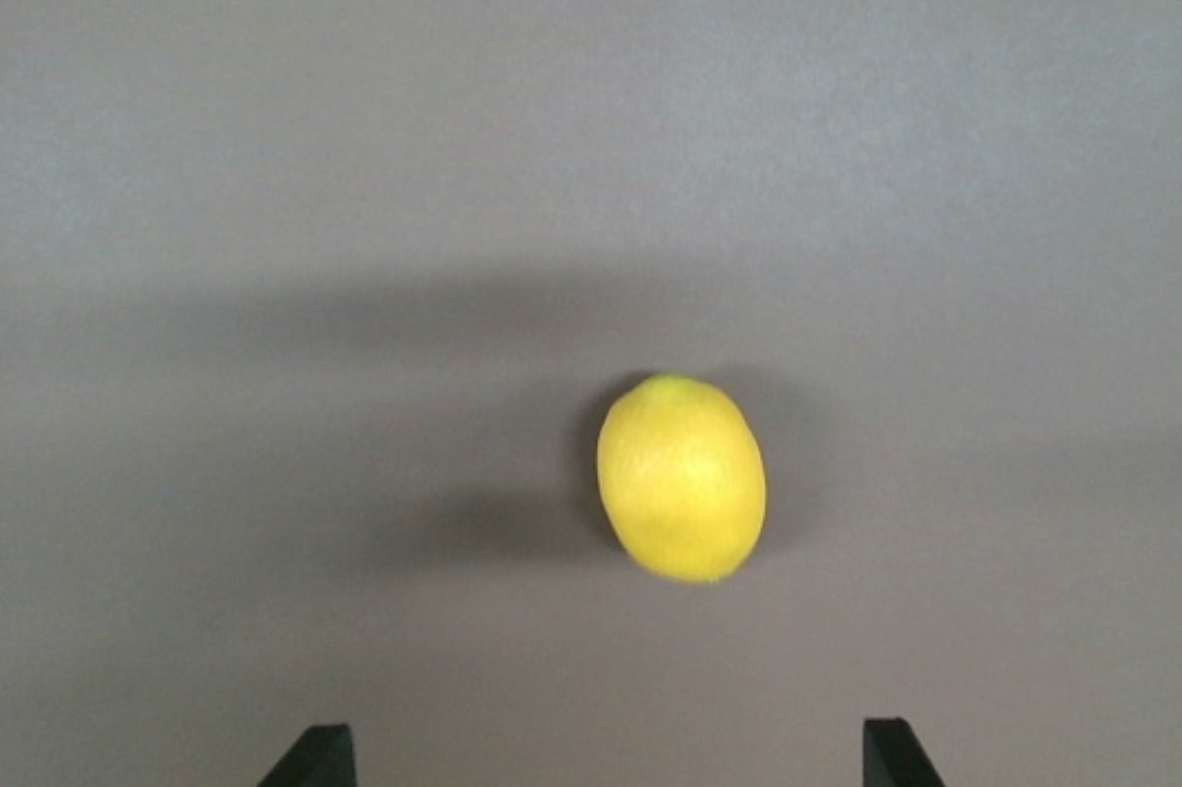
[request] For a two-finger grasp, how wide is the lemon in mm? Just the number.
[reply] 61
[request] Let me know the depth of the lemon. Use mm. Just the number.
[reply] 305
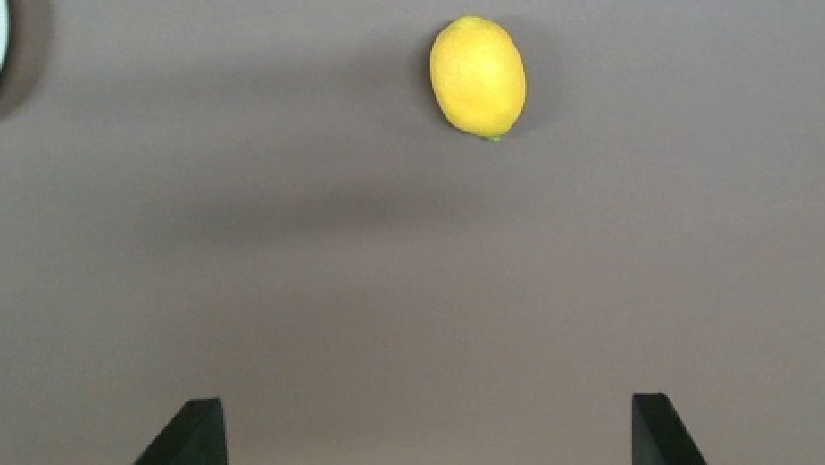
[request] Let me know the depth of the lemon. Use mm. Just the number.
[reply] 443
